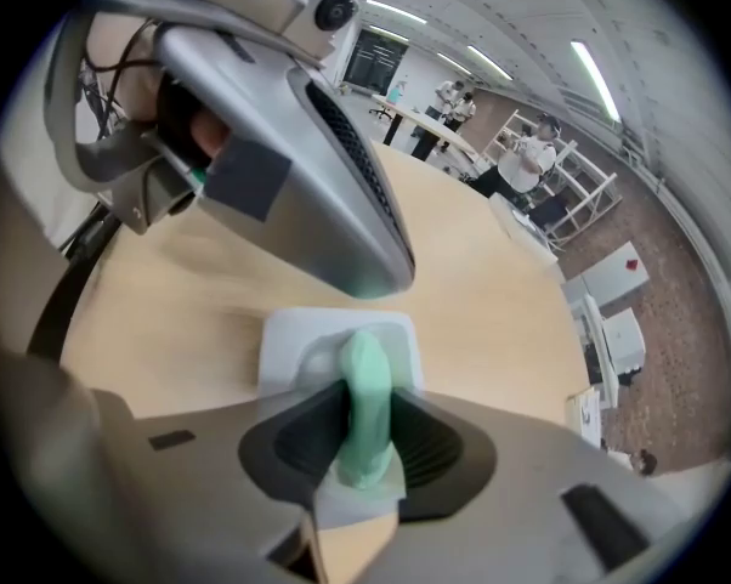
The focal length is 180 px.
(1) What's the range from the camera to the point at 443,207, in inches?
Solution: about 13.0in
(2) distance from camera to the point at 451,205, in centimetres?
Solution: about 34.5cm
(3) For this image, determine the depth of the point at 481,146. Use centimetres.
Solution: about 386.2cm
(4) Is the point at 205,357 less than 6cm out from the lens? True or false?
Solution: false
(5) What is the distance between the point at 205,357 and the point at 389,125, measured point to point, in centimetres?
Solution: about 521.6cm
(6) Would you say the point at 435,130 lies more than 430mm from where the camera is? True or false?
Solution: true
